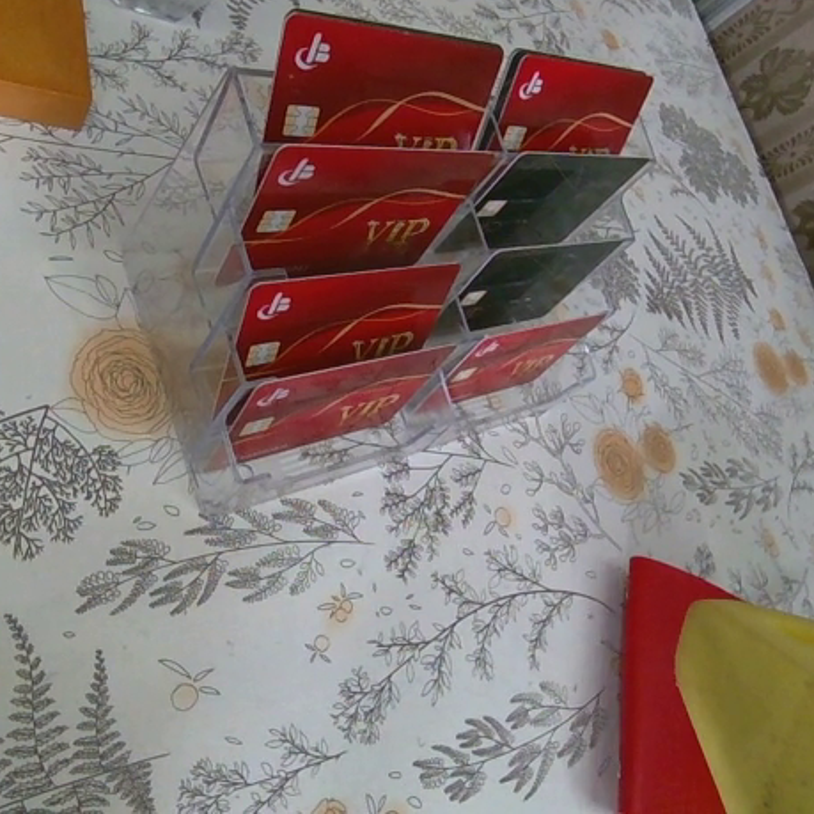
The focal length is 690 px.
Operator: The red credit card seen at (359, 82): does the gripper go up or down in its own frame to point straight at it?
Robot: up
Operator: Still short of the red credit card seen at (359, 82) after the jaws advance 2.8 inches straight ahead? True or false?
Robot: true
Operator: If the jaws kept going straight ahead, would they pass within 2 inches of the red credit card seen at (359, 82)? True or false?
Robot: false
